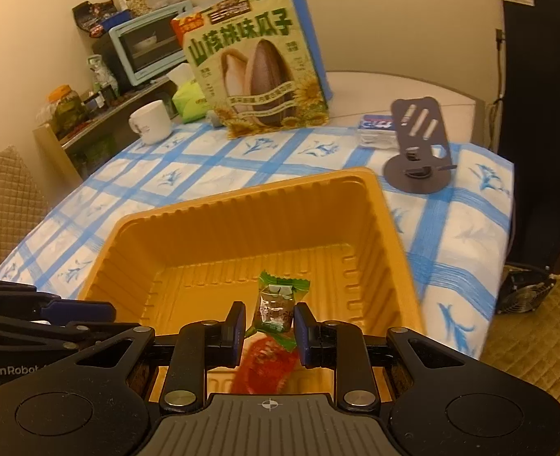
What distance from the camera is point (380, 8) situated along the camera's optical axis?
2.628 ft

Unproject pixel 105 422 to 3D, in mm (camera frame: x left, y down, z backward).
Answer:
(33, 37, -42)

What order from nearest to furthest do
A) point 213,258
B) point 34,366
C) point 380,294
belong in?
point 34,366 → point 380,294 → point 213,258

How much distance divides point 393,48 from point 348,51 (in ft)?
0.589

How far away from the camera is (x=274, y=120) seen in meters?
0.512

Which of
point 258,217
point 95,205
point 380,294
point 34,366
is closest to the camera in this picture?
point 34,366

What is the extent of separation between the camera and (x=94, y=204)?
1.722ft

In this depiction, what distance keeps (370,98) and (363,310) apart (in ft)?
1.524

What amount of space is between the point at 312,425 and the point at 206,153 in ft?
1.762

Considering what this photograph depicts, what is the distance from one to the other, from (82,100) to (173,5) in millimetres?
615

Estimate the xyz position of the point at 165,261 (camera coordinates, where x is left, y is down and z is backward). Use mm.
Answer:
(131, 38, -330)

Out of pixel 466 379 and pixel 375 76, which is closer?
pixel 466 379

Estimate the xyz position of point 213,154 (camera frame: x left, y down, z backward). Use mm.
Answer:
(117, -131, -525)

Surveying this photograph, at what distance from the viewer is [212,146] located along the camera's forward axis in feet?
1.811

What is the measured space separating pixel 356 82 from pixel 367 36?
45.5 centimetres

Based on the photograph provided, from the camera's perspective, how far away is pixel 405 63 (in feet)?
2.937

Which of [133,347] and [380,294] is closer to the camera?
[133,347]

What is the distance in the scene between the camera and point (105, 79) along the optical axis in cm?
111.0

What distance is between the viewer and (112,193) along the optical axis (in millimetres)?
533

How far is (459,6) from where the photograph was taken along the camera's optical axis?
0.636 meters

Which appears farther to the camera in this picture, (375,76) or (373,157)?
(375,76)

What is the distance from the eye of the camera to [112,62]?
3.483 feet

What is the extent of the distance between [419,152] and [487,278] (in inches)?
5.84
